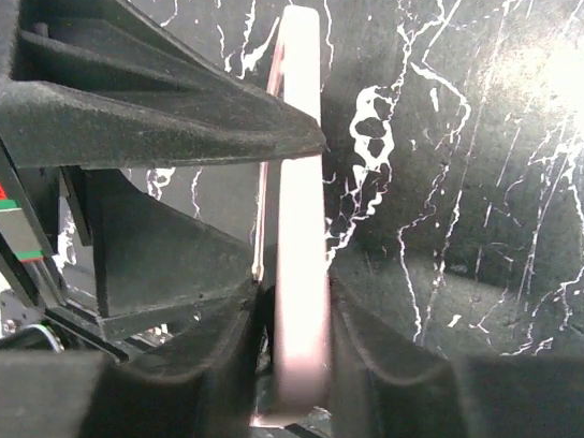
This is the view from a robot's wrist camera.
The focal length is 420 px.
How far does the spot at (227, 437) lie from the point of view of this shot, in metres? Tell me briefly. Looking through the camera, the spot at (227, 437) is about 0.066 metres away.
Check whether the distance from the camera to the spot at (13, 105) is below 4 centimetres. No.
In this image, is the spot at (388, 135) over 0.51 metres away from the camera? No.
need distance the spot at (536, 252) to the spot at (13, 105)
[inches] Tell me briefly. The spot at (536, 252) and the spot at (13, 105) sit about 8.2 inches from each other.
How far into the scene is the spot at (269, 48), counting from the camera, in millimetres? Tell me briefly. The spot at (269, 48) is at a depth of 249 millimetres.
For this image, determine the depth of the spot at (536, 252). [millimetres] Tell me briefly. In this image, the depth of the spot at (536, 252) is roughly 195 millimetres.
